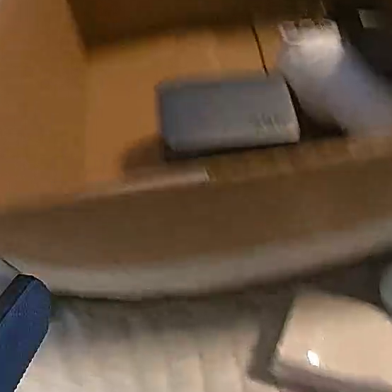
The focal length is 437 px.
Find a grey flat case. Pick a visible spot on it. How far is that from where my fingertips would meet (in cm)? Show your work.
Where the fingertips would meet: at (226, 269), depth ≈ 13.1 cm
Grey flat case: at (225, 118), depth ≈ 19.5 cm
Forward = object depth − fingertip depth = 19.5 − 13.1 = 6.4 cm
Right of the fingertips ≈ 0.0 cm
Down from the fingertips ≈ -5.1 cm
Distance = √(forward² + right² + down²) = √(6.4² + 0.0² + (-5.1)²) = 8.2 cm
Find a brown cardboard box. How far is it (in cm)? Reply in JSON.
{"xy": [116, 69], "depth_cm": 26.1}
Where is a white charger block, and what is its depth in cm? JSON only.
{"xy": [338, 348], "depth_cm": 14.5}
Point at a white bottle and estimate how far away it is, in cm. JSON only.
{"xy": [349, 90], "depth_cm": 18.0}
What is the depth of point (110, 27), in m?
0.266
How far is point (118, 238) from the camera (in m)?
0.120
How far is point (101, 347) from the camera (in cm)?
16.7
